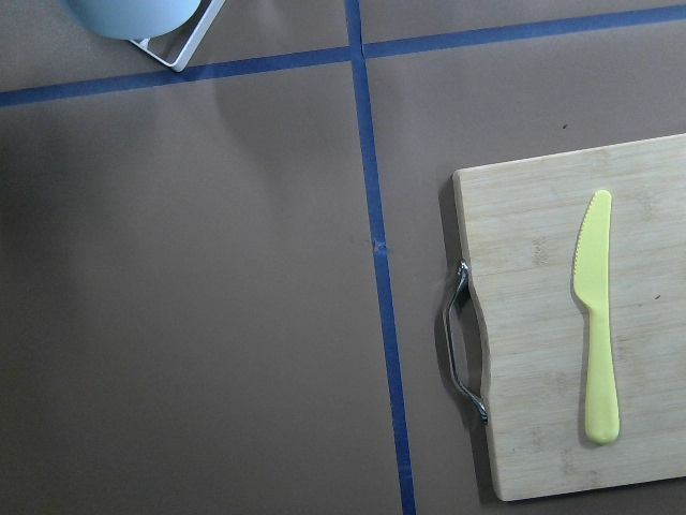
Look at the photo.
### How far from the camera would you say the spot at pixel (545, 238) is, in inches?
13.1 inches

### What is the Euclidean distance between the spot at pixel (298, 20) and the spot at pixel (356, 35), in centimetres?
4.0 centimetres

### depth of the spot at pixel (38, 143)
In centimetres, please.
34.2 centimetres

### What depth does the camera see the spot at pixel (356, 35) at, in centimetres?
33.6 centimetres

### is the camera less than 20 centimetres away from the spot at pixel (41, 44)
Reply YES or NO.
NO

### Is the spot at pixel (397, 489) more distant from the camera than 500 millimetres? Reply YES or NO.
NO

